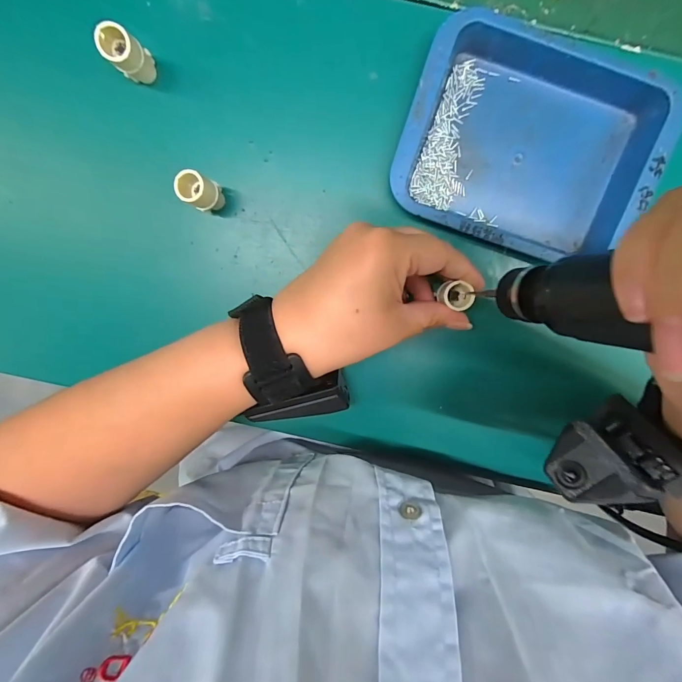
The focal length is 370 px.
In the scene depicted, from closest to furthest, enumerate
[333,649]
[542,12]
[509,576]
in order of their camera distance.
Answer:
[333,649] → [509,576] → [542,12]

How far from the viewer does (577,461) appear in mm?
152

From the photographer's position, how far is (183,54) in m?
0.25

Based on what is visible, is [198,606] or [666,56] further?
[666,56]

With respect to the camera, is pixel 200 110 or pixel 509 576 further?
pixel 200 110

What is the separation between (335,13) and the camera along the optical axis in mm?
240

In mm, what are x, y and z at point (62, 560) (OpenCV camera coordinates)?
(-149, 117, 200)

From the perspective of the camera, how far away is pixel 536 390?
0.27m

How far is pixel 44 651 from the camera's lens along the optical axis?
13.8 cm

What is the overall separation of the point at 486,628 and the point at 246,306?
19.4 cm

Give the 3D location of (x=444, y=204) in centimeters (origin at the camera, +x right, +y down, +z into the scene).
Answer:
(7.0, -9.3, 25.5)

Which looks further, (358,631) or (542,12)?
(542,12)

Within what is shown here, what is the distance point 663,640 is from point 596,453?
93 millimetres

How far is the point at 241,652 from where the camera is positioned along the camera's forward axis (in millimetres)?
140

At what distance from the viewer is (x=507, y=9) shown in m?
0.24

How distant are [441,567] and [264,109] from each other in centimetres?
29.1

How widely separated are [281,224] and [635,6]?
0.26m

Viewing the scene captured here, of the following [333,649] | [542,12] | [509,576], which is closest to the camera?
[333,649]

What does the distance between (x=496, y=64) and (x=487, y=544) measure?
11.22 inches

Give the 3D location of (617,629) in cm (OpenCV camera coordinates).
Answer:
(12.2, 12.7, 16.5)

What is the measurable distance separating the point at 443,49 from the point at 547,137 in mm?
88

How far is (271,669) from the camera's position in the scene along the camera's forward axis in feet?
0.45

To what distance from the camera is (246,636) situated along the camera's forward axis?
0.474 ft
